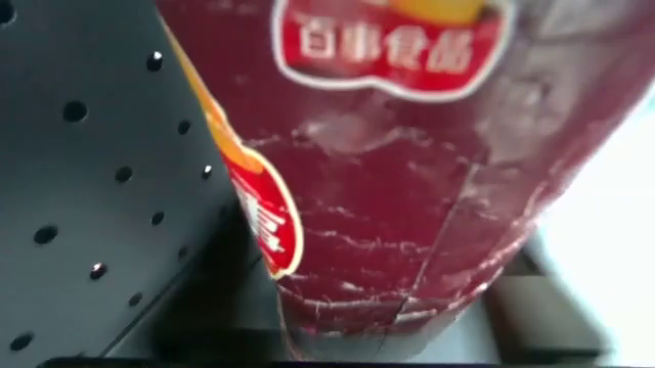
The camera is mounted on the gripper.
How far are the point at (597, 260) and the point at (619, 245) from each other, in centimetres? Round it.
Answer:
2
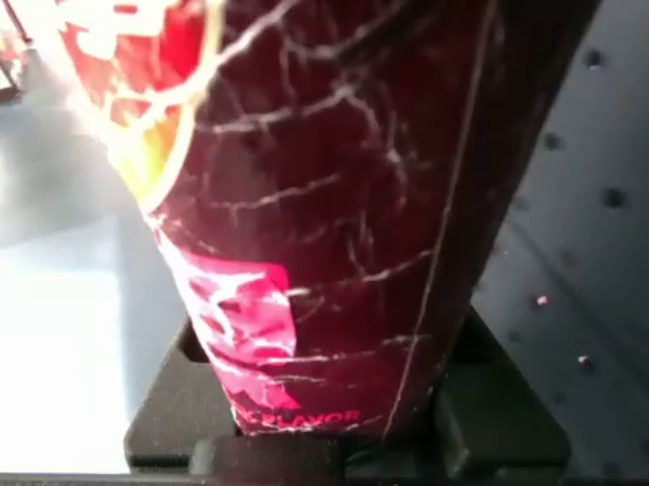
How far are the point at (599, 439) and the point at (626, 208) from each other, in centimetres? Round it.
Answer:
8
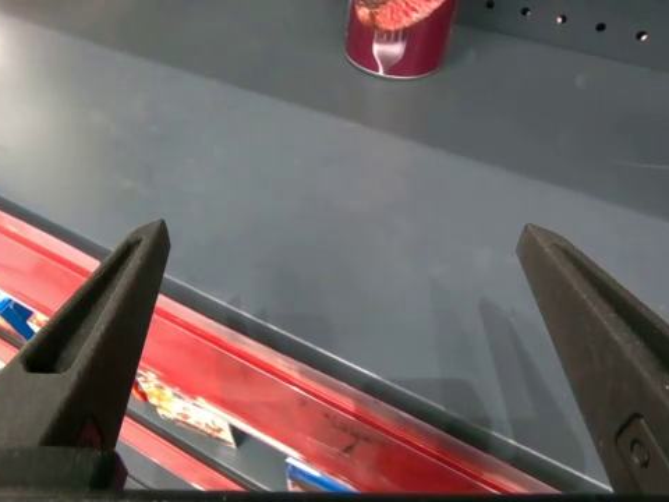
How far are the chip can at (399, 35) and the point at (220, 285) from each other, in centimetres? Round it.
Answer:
19
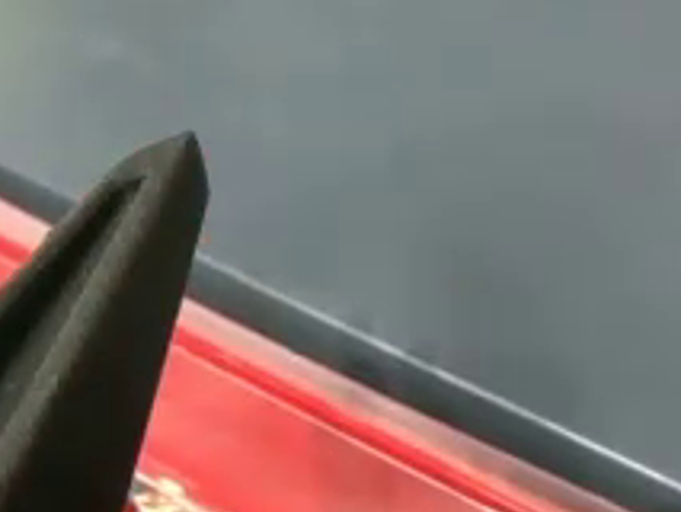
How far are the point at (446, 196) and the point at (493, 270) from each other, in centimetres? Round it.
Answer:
2
